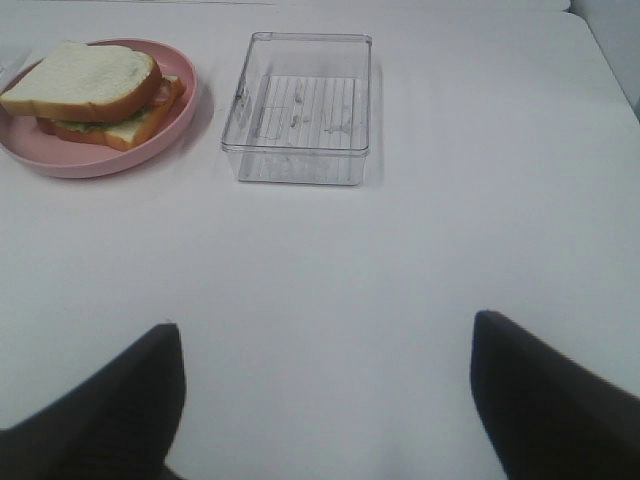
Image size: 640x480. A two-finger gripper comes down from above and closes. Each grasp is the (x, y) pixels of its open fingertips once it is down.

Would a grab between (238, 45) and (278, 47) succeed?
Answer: No

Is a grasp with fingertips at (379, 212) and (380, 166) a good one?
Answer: No

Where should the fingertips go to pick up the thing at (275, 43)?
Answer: [[215, 110], [267, 112]]

